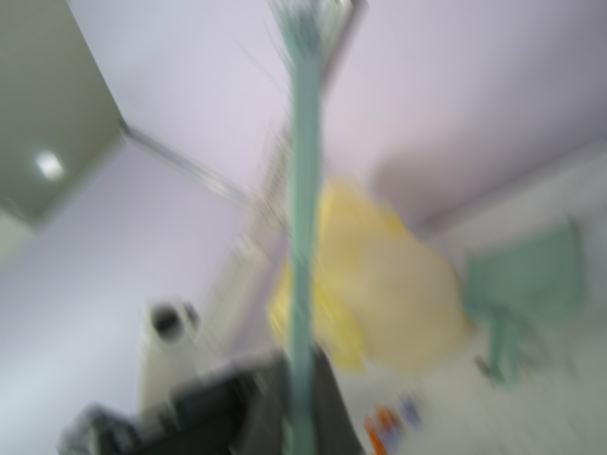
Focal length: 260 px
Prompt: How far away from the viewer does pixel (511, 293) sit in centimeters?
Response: 35.7

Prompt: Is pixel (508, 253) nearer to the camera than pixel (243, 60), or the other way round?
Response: pixel (508, 253)

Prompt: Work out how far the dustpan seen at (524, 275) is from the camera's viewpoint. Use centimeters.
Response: 35.3

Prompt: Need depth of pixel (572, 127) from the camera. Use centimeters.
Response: 35.7

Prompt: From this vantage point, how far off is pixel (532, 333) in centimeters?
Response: 31.4

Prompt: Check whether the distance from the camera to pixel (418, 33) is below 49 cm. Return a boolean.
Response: True

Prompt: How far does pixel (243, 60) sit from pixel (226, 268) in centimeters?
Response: 53.4

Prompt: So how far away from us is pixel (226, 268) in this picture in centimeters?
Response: 78.6

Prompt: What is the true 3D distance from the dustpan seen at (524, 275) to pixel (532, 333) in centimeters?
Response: 7.3

